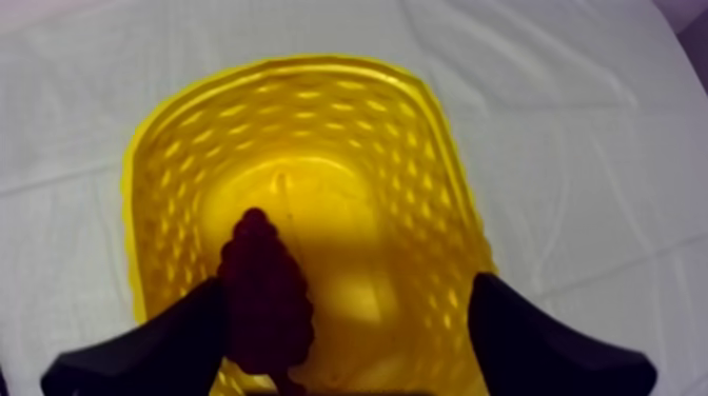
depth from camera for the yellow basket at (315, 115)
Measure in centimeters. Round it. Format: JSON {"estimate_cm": 28}
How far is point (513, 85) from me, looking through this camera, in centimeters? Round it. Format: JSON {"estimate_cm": 37}
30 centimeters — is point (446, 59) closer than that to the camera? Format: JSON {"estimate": false}
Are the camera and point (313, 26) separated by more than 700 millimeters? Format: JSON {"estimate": false}
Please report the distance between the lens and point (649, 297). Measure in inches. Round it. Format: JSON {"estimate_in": 13}
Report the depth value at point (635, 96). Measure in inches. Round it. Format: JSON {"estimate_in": 16}
